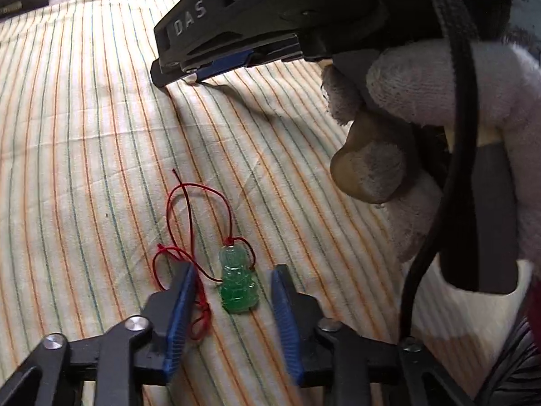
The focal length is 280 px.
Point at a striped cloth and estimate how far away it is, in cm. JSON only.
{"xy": [49, 168], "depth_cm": 12.7}
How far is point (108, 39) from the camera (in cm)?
18.7
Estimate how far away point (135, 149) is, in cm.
14.5
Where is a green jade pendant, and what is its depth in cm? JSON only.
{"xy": [238, 282], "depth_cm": 12.0}
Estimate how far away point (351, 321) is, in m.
0.126
